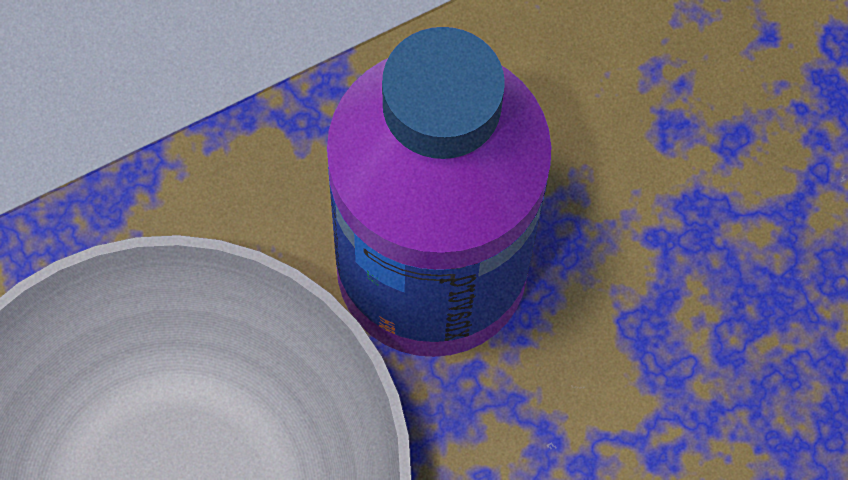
Q: The bottle seen at x=436, y=193 is how far from the camera? Give it in millimetres. Just the number.
A: 456
Q: How far back from the spot at pixel x=506, y=270 is the spot at pixel x=322, y=124 along the optical axis? Give it in millimetres. Just the number.
A: 79
Q: Compared with the spot at pixel x=338, y=187, is the spot at pixel x=747, y=44 closer to the camera?
A: no
Q: Find the depth of the spot at pixel x=14, y=188. Give it in millimetres. Just the number.
A: 1463
Q: What's the length of the vector from the spot at pixel x=200, y=106 to the bottle seen at x=436, y=193? Give it in millimetres. Just the number.
A: 1058
Q: Is the spot at pixel x=183, y=251 nearer the camera than the spot at pixel x=200, y=106, or is it the reverse?
A: spot at pixel x=183, y=251
Q: Calculate the distance from the spot at pixel x=14, y=188 to the spot at pixel x=322, y=124. Give it in millimetres. Just the number.
A: 934
